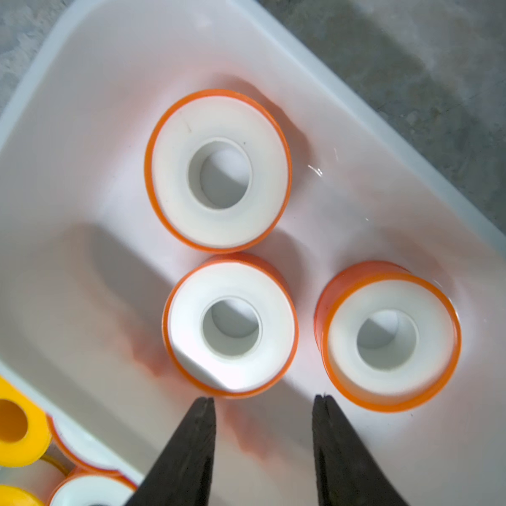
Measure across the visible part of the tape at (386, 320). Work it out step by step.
Actual span ≈ 6.9 cm
Edge pixels: (349, 399), (418, 278)
Span in the image = √((418 - 349)² + (399 - 278)²) = 139 px
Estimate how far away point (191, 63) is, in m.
0.139
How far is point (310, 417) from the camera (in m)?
0.184
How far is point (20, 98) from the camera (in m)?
0.099
